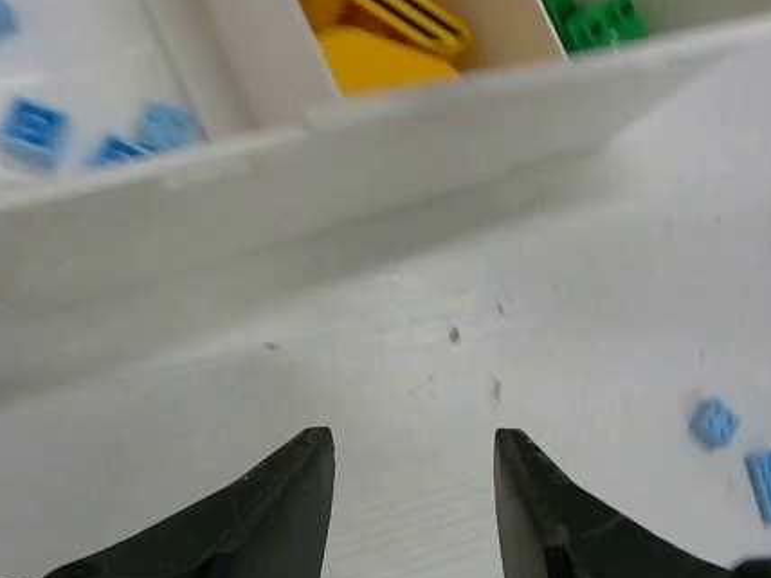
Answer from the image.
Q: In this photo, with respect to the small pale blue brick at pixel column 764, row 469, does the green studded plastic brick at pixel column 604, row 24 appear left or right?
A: left
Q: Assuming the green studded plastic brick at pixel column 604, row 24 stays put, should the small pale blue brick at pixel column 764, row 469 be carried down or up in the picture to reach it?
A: up
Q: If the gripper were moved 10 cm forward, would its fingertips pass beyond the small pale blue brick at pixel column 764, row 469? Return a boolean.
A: true
